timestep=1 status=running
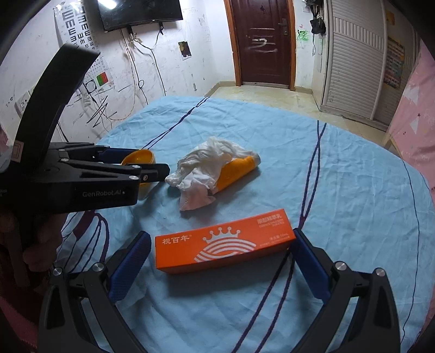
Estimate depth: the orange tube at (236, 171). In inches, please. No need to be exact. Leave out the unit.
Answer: 6
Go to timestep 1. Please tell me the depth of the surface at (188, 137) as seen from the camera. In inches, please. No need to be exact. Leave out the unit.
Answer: 8
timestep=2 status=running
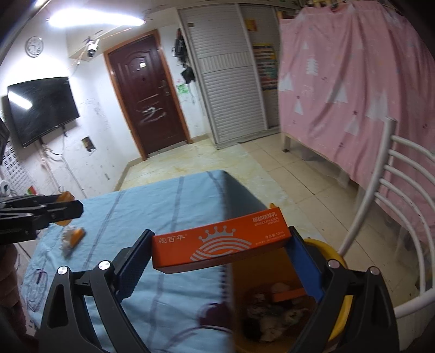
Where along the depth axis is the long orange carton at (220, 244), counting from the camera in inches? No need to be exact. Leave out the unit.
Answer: 4
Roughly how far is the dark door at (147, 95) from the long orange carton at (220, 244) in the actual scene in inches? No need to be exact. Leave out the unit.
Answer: 106
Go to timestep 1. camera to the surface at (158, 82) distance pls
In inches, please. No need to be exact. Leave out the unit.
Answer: 45
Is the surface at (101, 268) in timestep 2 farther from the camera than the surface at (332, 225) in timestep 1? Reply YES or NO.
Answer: NO
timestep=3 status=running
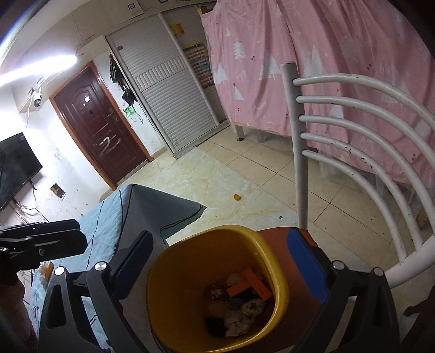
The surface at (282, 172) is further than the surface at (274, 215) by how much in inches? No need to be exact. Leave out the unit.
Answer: 9
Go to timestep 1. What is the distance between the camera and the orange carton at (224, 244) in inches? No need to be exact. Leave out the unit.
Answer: 4
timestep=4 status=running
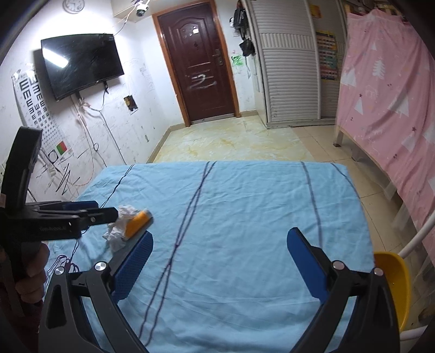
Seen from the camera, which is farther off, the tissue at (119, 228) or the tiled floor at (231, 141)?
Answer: tiled floor
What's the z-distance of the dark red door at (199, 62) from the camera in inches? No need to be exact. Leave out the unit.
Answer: 76
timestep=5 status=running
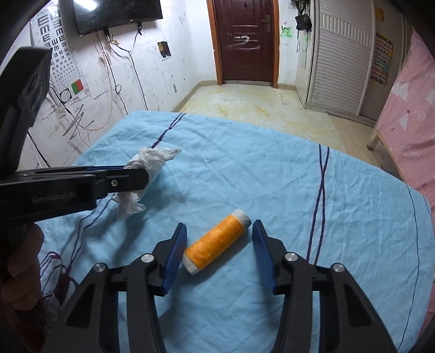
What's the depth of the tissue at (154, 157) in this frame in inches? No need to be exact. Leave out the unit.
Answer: 5
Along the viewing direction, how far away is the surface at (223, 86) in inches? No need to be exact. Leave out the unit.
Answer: 85
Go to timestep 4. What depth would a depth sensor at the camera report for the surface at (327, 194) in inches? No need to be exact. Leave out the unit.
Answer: 8
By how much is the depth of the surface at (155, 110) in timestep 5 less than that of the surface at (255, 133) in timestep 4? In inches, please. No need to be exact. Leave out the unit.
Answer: 24
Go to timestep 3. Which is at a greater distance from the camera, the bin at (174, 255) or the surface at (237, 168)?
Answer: surface at (237, 168)
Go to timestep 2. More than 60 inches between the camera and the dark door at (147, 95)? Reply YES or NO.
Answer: YES
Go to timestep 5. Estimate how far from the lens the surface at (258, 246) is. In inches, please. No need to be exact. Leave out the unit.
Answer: 4
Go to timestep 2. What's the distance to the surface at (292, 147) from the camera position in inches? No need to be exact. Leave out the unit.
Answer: 72
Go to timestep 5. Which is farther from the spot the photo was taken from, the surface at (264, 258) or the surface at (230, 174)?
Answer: surface at (230, 174)
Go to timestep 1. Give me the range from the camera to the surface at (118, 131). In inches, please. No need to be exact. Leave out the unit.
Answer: 10
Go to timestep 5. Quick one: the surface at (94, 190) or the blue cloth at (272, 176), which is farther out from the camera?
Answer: blue cloth at (272, 176)
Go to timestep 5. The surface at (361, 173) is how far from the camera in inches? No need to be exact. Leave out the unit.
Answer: 6
